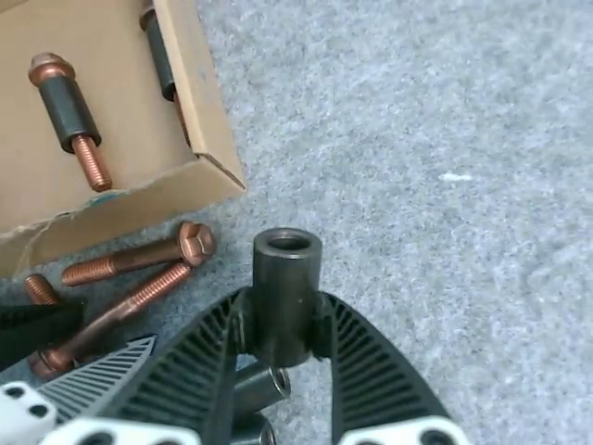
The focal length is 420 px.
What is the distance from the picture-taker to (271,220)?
19.3 centimetres

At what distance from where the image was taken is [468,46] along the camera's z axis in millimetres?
192

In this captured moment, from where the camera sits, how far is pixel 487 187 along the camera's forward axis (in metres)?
0.18

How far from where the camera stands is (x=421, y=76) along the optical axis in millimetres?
194

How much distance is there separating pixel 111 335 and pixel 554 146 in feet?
0.70

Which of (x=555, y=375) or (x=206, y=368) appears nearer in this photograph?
(x=206, y=368)

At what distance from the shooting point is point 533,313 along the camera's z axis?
6.63 inches

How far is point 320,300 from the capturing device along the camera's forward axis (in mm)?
121

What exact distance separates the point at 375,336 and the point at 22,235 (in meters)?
0.14

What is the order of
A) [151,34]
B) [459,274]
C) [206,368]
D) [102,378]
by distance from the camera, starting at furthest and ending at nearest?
[151,34], [459,274], [102,378], [206,368]

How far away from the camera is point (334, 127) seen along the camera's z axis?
0.645 ft

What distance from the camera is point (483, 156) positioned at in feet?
0.60

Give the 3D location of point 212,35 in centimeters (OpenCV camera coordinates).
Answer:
(-4.9, -9.6, 21.6)

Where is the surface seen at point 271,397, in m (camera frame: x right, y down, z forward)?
(-0.014, 0.069, 0.166)

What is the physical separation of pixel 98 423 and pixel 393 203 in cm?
14.3

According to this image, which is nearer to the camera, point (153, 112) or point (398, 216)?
point (398, 216)

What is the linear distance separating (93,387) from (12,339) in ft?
0.14

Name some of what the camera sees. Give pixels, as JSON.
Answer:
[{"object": "dark cylindrical sleeve", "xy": [288, 255]}]
